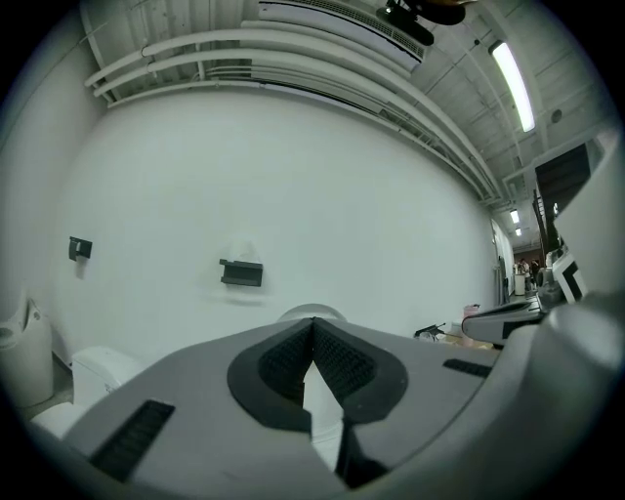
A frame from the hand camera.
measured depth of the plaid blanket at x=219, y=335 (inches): Not in view
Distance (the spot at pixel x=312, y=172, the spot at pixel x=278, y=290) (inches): 26.6
